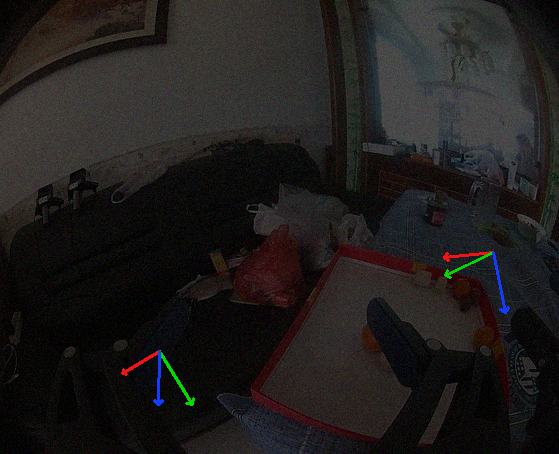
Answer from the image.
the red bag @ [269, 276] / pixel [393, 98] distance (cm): 144
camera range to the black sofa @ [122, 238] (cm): 68
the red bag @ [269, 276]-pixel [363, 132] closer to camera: red bag @ [269, 276]
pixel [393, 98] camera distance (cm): 111
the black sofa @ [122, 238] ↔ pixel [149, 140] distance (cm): 52
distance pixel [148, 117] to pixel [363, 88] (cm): 130
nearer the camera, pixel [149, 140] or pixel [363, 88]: pixel [149, 140]
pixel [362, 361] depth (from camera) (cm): 17
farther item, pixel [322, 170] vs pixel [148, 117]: pixel [322, 170]
